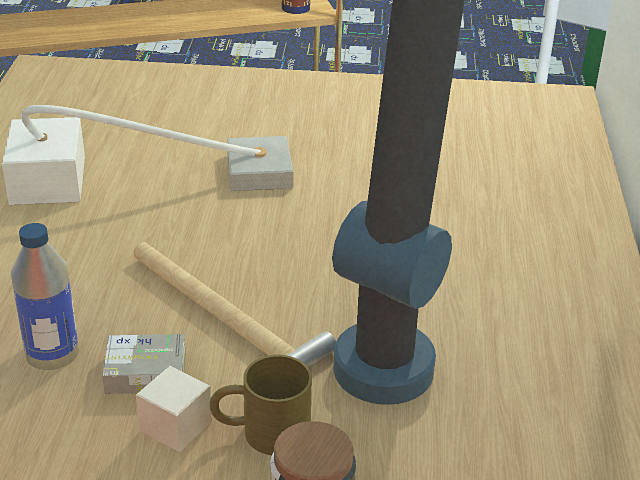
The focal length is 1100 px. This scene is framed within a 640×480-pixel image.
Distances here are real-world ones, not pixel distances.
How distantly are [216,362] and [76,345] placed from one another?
0.17 meters

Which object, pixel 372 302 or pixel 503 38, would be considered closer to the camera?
pixel 372 302

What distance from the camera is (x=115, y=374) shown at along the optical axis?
48.34 inches

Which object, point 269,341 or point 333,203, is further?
point 333,203

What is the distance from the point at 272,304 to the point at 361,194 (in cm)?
28.4

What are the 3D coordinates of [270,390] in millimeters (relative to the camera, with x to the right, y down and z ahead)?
(-55, 166, 1210)

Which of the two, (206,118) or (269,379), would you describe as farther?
(206,118)

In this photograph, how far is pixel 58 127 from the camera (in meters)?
1.59

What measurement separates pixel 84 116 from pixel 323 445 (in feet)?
2.16

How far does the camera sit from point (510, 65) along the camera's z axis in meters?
3.91

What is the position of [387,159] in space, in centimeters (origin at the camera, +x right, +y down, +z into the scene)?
(6.8, -8.1, 110.0)

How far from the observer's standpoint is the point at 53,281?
1.21 meters

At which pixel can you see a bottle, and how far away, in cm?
(43,301), 121.6 cm

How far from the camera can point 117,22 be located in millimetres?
2130

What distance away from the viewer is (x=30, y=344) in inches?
49.44

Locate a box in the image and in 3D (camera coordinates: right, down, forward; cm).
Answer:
(140,360), at (-20.4, 13.7, 124.8)

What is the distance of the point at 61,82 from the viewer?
1.85m

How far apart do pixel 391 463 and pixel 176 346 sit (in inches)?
11.27

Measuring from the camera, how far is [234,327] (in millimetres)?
1321
